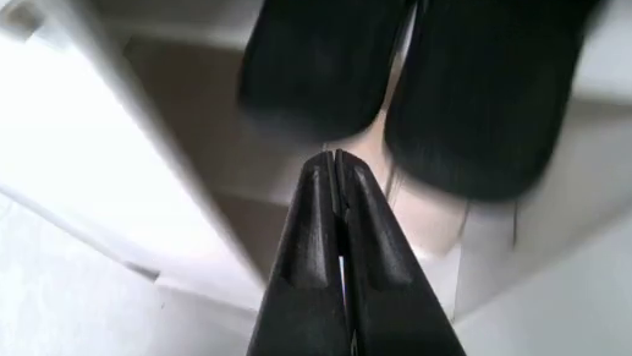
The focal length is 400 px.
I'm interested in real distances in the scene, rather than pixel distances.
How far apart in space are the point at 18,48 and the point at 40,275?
2.768 ft

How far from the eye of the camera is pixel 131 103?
0.235 meters

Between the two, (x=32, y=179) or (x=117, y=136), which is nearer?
(x=117, y=136)

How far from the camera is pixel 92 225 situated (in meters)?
0.502

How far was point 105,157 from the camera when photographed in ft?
0.992

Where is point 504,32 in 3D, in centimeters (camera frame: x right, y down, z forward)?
(9.8, -7.6, 21.3)

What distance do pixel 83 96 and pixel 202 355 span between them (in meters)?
0.669

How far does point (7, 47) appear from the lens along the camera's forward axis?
211 millimetres

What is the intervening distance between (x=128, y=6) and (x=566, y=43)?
271mm

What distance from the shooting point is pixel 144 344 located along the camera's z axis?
2.573 feet

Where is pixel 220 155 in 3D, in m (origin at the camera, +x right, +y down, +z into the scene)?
(-0.120, -0.028, 0.505)

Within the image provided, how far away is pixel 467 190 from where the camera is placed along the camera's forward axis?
0.195m

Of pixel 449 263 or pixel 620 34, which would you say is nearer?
pixel 620 34

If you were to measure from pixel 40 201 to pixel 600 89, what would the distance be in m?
0.541

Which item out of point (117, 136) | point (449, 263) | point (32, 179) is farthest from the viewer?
point (449, 263)

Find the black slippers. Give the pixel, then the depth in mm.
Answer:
[492, 77], 203 mm

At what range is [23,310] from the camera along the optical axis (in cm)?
83.2

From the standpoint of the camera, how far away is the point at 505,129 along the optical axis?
0.193 metres
